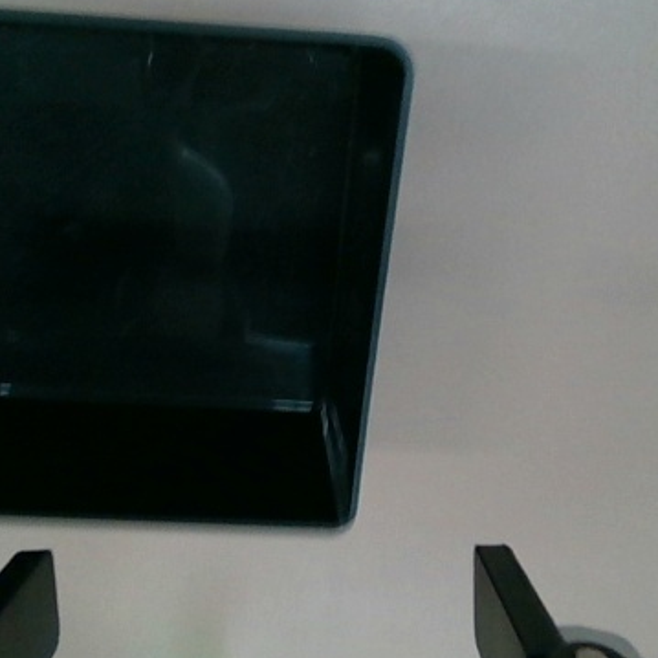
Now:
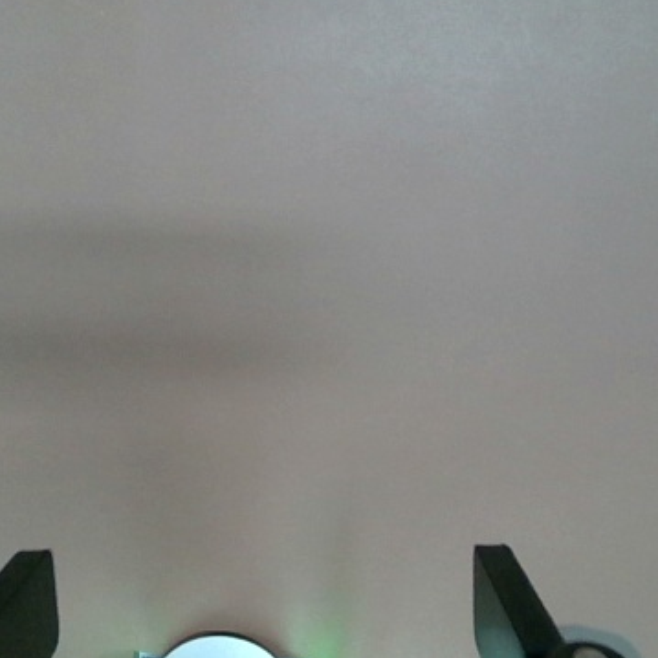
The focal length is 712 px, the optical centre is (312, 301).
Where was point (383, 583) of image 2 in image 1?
out of view
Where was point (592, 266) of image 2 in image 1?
[530, 336]
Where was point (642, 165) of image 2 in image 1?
[615, 193]
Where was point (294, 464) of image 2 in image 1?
[115, 577]
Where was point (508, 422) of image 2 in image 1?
[405, 529]
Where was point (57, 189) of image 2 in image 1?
out of view
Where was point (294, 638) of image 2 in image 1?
out of view
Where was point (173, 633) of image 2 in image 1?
out of view
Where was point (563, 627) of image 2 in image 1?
on the gripper
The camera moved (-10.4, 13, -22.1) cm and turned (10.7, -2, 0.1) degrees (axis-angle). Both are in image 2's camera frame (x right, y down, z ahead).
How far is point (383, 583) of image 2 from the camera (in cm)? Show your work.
In image 1: out of view, so can't triangulate
Estimated depth ~ 71.2 cm
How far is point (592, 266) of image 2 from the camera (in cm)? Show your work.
In image 1: (530, 336)
Lens distortion: small
With the camera's turn undone = (530, 336) rotated by (-10.7, 2, -0.1) degrees = (564, 473)
Disparity in y = 473 - 266 = 207 px
Pixels from centre = 473 - 301 = 172 px
Depth = (focal length * move down - pixels from centre * move ahead) / disparity = (712 * 13 - 172 * (-22.1)) / 207 = (9256 - (-3801.2)) / 207 = 13057.2 / 207 = 63.1 cm
